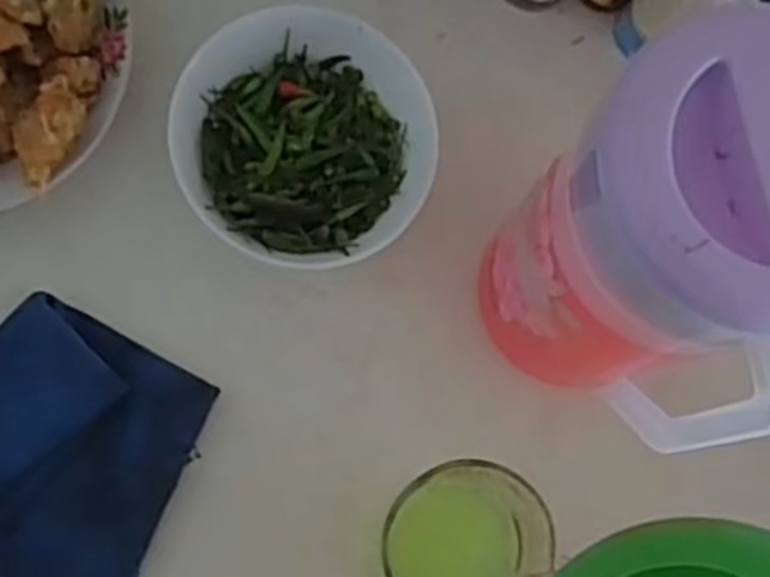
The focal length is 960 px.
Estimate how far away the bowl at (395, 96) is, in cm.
54.2
